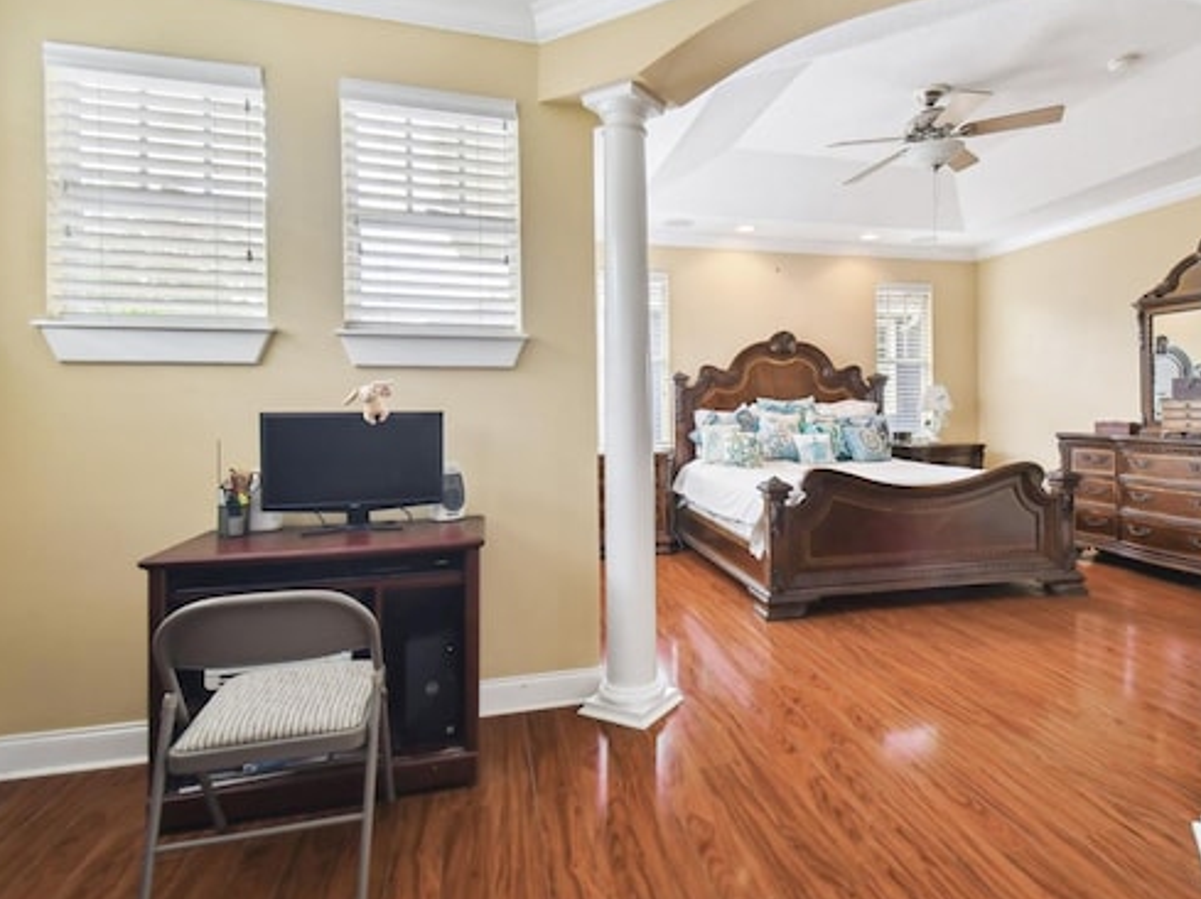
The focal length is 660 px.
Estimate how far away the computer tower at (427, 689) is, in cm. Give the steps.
Endpoints: (427, 633), (427, 750)
Real size ~ 37.3 cm
Size in pixels = 750 - 633 = 117 px
Depth = focal length * real size / size in pixels = 660 * 37.3 / 117 = 210.4 cm
